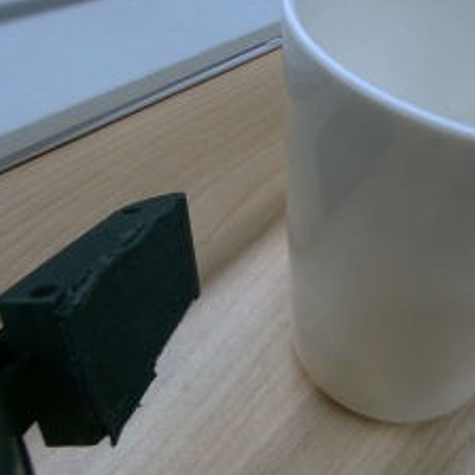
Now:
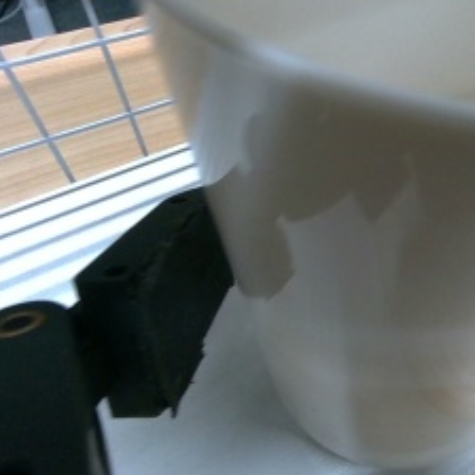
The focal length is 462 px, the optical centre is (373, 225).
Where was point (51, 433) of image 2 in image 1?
on the gripper
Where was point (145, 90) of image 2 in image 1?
out of view
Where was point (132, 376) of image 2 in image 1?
on the gripper
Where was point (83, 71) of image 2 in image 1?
out of view
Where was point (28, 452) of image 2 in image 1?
on the gripper
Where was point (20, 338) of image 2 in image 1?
on the gripper
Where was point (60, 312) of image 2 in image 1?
on the gripper
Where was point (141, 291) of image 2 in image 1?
on the gripper
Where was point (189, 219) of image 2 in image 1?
on the gripper
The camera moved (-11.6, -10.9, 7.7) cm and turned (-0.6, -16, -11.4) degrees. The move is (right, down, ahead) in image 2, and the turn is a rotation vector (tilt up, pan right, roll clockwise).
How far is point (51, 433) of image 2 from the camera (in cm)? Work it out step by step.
In image 1: it moves with the camera, so can't triangulate
Estimated depth ≈ 4.9 cm
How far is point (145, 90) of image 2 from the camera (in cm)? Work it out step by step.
In image 1: out of view, so can't triangulate
Estimated depth ≈ 21.8 cm
